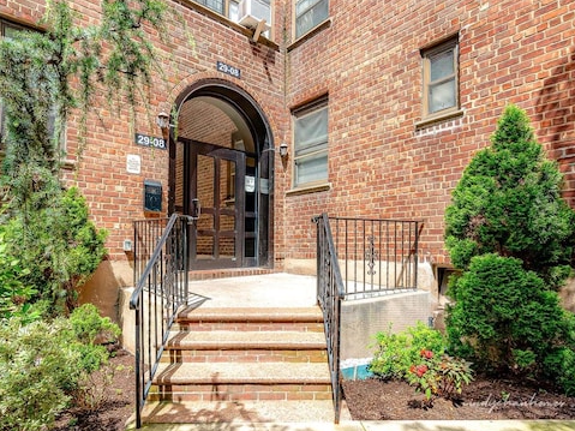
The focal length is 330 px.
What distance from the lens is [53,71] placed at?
2945mm

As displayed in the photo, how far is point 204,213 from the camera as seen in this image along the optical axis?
6.03 meters

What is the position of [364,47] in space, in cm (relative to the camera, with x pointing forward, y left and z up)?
(551, -125, 273)

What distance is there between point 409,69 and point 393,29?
2.48 feet

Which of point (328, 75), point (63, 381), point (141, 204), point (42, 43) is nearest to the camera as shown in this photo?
point (63, 381)

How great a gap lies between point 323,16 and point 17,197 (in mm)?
5914

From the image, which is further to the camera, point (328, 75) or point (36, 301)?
point (328, 75)

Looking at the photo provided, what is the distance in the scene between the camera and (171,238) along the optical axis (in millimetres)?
4022

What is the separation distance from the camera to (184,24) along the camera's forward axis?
319 centimetres

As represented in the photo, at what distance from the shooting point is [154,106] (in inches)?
204

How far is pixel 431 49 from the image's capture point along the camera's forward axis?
4.74 metres

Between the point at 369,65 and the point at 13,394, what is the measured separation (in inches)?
225

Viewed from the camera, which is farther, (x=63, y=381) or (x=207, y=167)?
(x=207, y=167)

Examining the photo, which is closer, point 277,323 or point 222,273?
point 277,323

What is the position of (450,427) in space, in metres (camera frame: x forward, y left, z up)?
(2.39, -1.20, -1.57)

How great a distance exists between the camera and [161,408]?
2.55 m

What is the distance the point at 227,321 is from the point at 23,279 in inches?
84.7

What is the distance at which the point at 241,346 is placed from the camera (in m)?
2.98

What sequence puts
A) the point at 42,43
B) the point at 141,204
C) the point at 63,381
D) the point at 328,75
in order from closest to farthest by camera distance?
the point at 63,381 < the point at 42,43 < the point at 141,204 < the point at 328,75

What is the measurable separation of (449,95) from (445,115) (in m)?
0.38

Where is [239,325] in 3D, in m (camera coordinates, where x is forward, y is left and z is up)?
(3.23, 0.47, -1.09)

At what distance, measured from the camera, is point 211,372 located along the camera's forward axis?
2.77 meters

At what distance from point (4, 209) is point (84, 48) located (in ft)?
5.13
